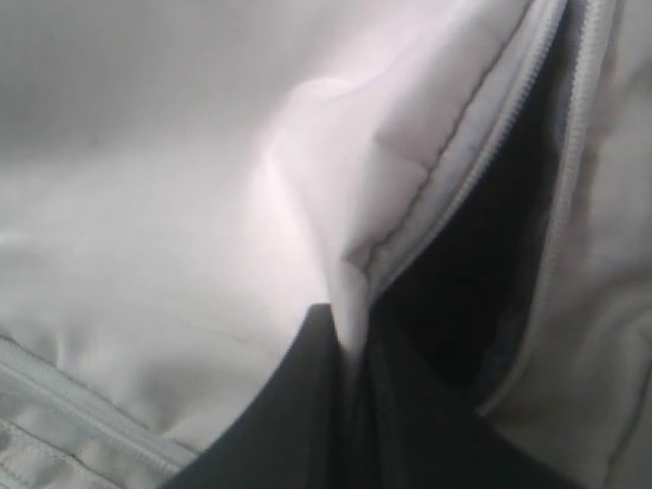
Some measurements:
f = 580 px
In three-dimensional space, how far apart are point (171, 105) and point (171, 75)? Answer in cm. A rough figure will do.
~1 centimetre

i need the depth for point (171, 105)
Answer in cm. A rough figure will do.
~22 centimetres

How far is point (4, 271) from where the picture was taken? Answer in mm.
~229 millimetres

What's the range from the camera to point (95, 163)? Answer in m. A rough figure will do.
~0.23 metres

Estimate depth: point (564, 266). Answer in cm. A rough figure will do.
~14 centimetres

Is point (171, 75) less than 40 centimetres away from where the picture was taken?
yes

